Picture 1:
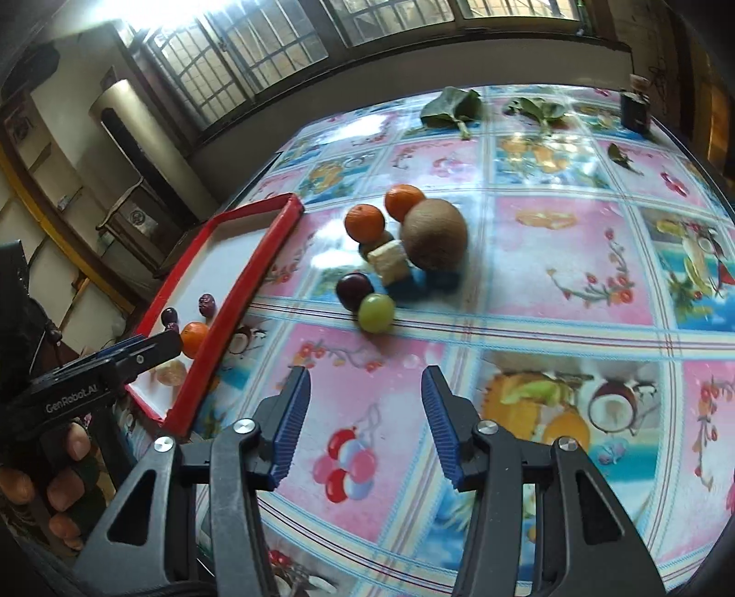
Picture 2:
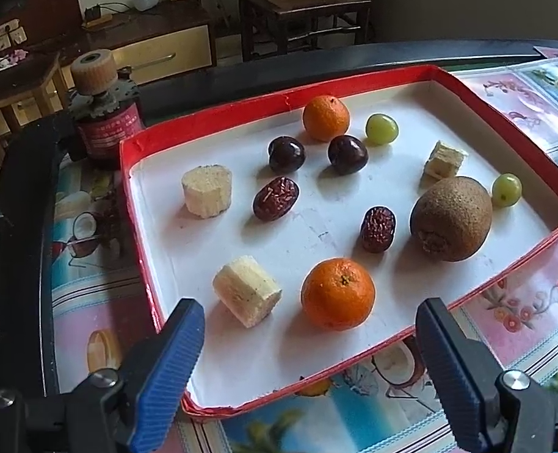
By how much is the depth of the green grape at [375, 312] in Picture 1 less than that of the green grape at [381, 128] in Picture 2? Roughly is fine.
4 in
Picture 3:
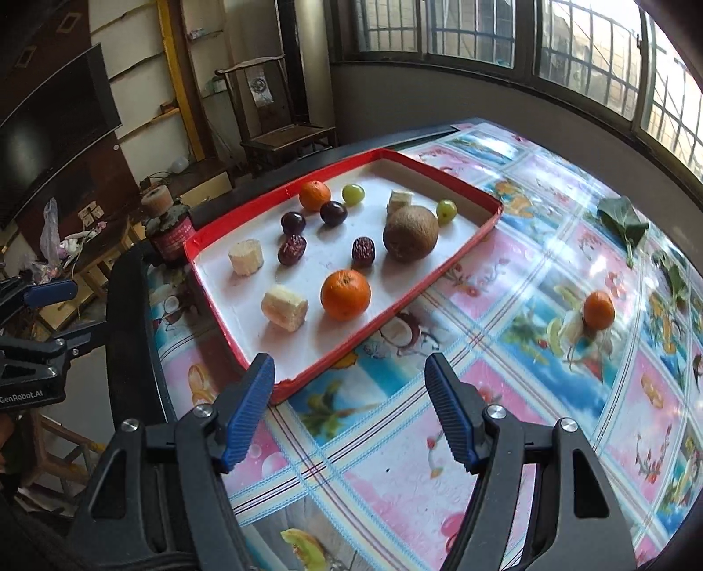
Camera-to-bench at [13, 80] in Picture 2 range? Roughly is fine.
40 in
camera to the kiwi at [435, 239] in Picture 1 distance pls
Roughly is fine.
7 in
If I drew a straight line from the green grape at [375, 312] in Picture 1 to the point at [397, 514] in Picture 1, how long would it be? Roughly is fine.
5 in
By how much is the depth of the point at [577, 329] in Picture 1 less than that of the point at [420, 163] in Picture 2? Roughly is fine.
5 in
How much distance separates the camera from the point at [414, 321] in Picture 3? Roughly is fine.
8 in
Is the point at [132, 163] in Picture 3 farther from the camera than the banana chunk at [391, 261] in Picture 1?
Yes
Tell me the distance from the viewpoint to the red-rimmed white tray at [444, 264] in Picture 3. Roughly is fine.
8 in
